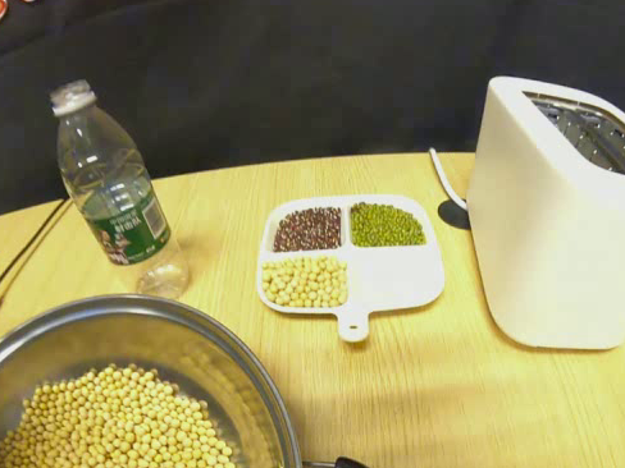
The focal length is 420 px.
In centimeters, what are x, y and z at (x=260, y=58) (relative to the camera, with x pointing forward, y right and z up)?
(55.2, -6.8, 29.0)

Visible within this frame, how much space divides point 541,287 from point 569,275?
0.075 feet

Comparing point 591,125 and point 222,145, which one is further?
point 222,145

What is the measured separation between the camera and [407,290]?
34.9 cm

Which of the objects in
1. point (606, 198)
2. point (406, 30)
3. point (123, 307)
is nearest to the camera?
point (606, 198)

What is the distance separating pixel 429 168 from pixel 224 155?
0.992 feet

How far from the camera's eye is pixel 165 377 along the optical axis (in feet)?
0.899

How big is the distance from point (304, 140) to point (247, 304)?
362 mm

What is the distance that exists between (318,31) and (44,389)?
0.563 metres

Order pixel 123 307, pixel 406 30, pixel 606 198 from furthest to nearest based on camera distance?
1. pixel 406 30
2. pixel 123 307
3. pixel 606 198

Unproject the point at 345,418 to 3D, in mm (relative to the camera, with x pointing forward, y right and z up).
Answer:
(265, 24, -143)

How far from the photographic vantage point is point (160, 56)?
537 mm

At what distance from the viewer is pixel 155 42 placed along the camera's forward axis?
0.521 meters

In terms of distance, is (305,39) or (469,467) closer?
(469,467)

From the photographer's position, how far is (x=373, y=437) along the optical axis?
250 mm

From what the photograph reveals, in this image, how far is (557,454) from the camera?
22.0 centimetres

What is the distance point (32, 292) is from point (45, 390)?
20.9cm

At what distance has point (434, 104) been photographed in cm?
58.5

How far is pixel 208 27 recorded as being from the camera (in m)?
0.511

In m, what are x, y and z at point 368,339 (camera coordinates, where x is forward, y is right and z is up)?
(0.324, 0.045, -0.094)

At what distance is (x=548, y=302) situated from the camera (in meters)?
0.260

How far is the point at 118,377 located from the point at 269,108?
0.474 m
